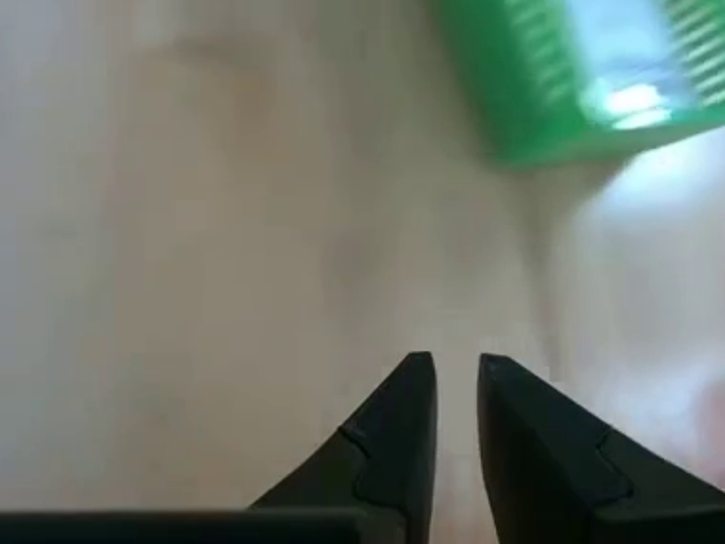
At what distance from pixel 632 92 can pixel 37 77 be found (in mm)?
185

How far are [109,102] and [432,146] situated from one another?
102mm

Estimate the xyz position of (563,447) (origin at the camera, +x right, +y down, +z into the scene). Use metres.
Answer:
(0.023, 0.020, 0.069)

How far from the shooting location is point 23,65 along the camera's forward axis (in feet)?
0.55

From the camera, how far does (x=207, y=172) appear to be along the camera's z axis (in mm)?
179

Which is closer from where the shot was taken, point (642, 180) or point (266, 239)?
point (266, 239)

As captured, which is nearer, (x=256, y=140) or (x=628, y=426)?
(x=256, y=140)

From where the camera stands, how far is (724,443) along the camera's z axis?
22.9cm

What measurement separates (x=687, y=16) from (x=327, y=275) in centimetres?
19.1

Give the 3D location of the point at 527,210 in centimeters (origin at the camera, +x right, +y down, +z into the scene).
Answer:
(6.1, -2.2, 22.4)

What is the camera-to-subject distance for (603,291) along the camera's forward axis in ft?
0.75

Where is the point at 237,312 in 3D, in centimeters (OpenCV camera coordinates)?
(-3.3, 1.1, 17.0)

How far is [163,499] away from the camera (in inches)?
5.84

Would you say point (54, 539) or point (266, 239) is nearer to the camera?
point (54, 539)

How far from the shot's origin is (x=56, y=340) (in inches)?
5.92

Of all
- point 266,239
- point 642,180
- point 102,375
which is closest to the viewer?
point 102,375

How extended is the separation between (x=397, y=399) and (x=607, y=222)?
0.610 feet

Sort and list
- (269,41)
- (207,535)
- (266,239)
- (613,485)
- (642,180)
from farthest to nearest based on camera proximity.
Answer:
1. (642,180)
2. (269,41)
3. (266,239)
4. (613,485)
5. (207,535)

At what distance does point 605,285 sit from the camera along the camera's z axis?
22.9cm

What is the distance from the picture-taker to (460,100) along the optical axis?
0.23m

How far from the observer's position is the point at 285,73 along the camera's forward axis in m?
0.20

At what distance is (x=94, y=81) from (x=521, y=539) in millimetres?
159

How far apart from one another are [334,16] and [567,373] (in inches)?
5.79
